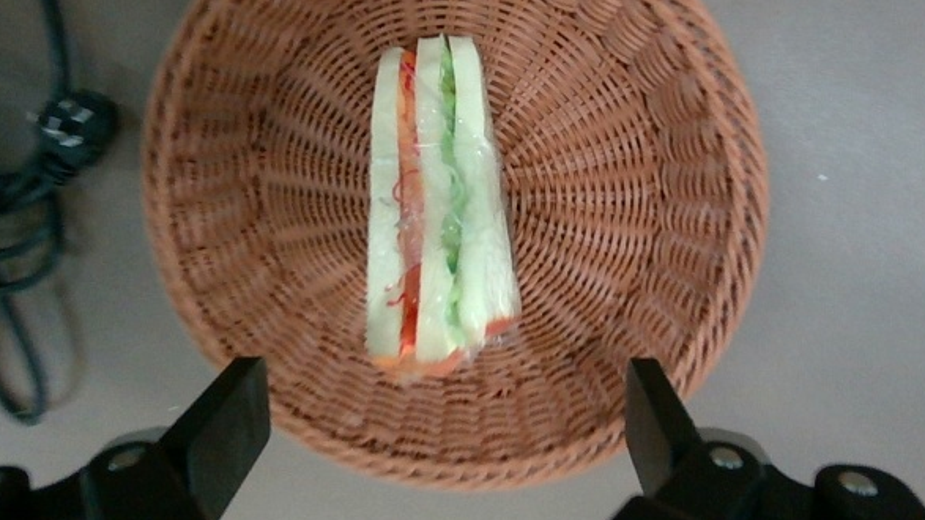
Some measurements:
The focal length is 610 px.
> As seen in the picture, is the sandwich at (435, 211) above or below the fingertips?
above
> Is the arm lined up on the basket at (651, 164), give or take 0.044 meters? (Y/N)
N
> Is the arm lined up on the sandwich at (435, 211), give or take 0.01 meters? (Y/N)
N
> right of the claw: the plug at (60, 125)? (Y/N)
N
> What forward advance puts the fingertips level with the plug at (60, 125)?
0.170 meters
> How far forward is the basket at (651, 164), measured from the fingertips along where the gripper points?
0.152 meters
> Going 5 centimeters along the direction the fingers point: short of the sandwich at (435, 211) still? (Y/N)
Y
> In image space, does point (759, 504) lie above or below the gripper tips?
below
